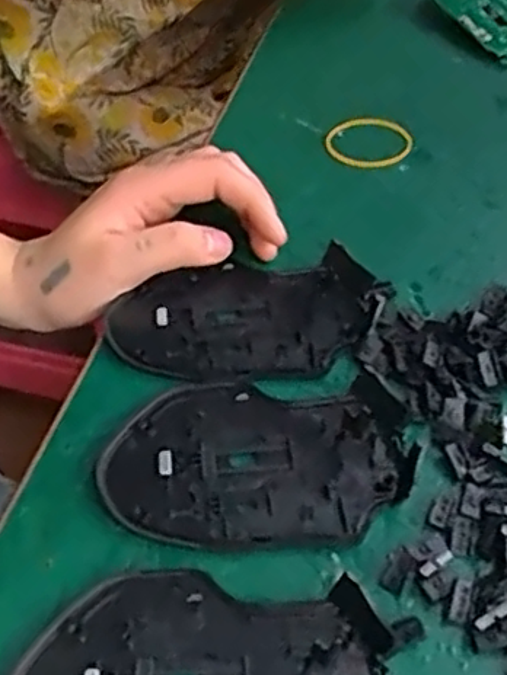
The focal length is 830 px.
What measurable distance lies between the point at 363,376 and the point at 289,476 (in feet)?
0.174

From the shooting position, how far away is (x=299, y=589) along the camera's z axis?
0.283 meters

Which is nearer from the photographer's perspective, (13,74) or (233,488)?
(233,488)

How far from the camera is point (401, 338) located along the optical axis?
358 millimetres

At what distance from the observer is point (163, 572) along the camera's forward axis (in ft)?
0.926

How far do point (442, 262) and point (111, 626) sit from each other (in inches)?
9.02

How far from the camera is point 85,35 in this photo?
0.738 m

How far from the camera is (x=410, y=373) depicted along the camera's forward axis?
0.338 m

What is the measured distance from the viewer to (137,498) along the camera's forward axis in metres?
0.301

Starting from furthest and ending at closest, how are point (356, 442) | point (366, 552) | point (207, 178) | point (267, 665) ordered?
point (207, 178) → point (356, 442) → point (366, 552) → point (267, 665)

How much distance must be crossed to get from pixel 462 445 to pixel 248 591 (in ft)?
0.326

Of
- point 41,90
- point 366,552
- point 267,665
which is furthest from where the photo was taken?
point 41,90

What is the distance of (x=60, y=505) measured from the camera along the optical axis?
0.303 metres

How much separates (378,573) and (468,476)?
54 mm

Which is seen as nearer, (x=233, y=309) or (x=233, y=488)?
(x=233, y=488)

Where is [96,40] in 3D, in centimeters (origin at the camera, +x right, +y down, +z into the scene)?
(-14.1, -26.9, 74.0)

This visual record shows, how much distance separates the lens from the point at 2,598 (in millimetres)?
282

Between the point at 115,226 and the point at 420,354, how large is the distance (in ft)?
0.478

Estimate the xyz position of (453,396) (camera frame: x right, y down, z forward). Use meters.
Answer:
(0.080, 0.023, 0.329)

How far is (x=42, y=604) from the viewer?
278 mm

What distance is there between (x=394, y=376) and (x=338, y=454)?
0.145 feet

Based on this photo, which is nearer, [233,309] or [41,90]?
[233,309]

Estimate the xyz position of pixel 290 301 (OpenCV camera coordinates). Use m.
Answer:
(0.017, -0.016, 0.373)
